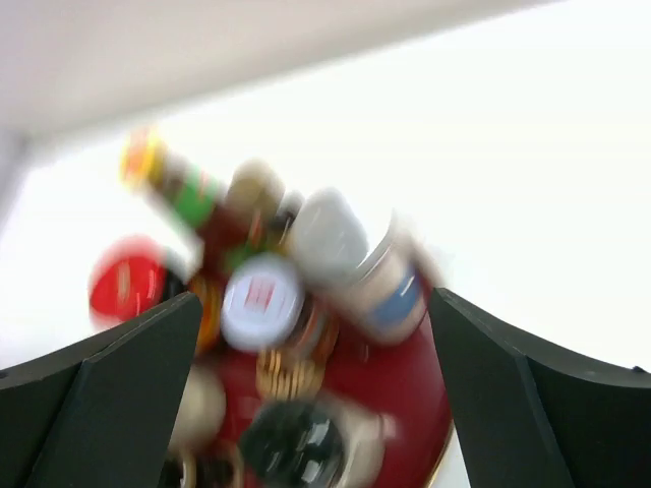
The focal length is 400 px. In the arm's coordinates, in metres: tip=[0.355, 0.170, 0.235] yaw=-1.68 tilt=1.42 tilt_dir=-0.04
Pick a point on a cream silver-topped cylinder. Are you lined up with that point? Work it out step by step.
Cream silver-topped cylinder: pixel (347, 253)
Where the gripper would land, going straight down: (422, 396)
Offset right in the image: about -0.009 m
Offset up in the image: about 0.058 m
Image right, in the arm's axes = (cos(yaw), sin(yaw)) = (cos(-1.68), sin(-1.68)) = (-0.109, -0.994)
Image up, in the arm's axes = (-sin(yaw), cos(yaw)) = (0.994, -0.109)
Move = offset right * image right + offset up * image up = -0.009 * (-0.109, -0.994) + 0.058 * (0.994, -0.109) = (0.059, 0.003) m
Goal = tip + move = (0.355, 0.170) + (0.059, 0.003) = (0.414, 0.173) m
Distance to move = sqrt(0.059^2 + 0.003^2) = 0.059 m
Lined up (within 0.02 m)? 0.059 >= 0.02, so no
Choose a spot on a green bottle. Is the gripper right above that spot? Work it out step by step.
Green bottle: pixel (292, 446)
Where the gripper would land, going straight down: (422, 396)
Offset right in the image: about -0.068 m
Offset up in the image: about -0.040 m
Image right, in the arm's axes = (cos(yaw), sin(yaw)) = (cos(-1.68), sin(-1.68)) = (-0.109, -0.994)
Image up, in the arm's axes = (-sin(yaw), cos(yaw)) = (0.994, -0.109)
Move = offset right * image right + offset up * image up = -0.068 * (-0.109, -0.994) + (-0.040) * (0.994, -0.109) = (-0.032, 0.072) m
Goal = tip + move = (0.355, 0.170) + (-0.032, 0.072) = (0.323, 0.242) m
Distance to move = sqrt((-0.032)^2 + 0.072^2) = 0.079 m
Lined up (within 0.02 m)? 0.079 >= 0.02, so no
